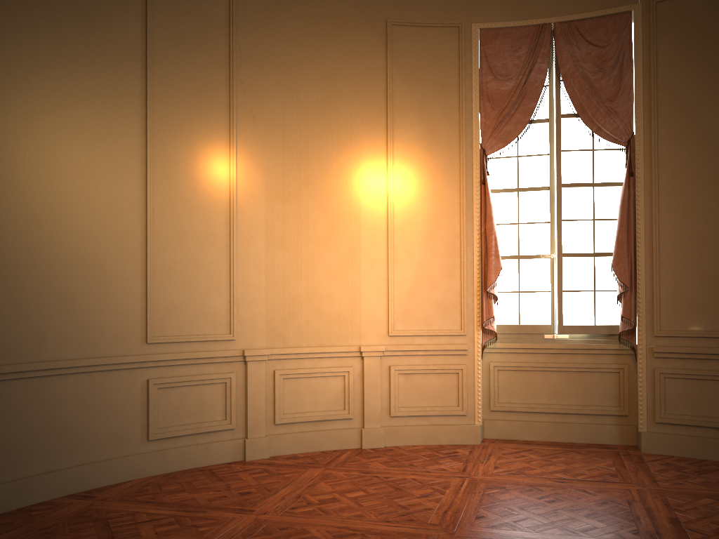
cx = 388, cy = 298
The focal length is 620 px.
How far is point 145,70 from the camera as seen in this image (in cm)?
459

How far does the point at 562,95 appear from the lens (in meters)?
5.56

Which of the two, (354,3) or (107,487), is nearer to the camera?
(107,487)

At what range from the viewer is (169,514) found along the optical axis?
145 inches

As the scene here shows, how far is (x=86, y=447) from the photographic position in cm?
423

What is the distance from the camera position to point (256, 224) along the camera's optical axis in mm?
5114

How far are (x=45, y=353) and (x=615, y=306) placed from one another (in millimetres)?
4473

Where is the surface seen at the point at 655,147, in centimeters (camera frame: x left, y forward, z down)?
(-221, 515, -125)

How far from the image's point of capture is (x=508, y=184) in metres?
5.77

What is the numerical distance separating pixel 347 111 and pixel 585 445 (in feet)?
11.8

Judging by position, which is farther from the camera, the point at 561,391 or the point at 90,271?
the point at 561,391

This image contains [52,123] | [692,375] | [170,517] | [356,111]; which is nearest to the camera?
[170,517]

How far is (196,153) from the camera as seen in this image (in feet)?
15.9

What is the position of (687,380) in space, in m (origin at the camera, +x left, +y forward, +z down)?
(-2.42, 5.03, 0.66)

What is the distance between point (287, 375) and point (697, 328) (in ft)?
11.0

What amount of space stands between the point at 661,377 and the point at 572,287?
1052 millimetres

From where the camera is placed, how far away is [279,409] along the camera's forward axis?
5.16 m

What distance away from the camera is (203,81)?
4.89 m

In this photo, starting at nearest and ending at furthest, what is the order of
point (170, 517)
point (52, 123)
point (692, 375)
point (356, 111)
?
point (170, 517), point (52, 123), point (692, 375), point (356, 111)

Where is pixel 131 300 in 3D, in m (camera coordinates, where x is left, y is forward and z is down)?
(1.85, 4.49, 0.02)

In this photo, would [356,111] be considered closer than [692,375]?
No

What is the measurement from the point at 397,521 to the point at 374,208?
2.84 meters

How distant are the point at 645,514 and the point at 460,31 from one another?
13.9 ft
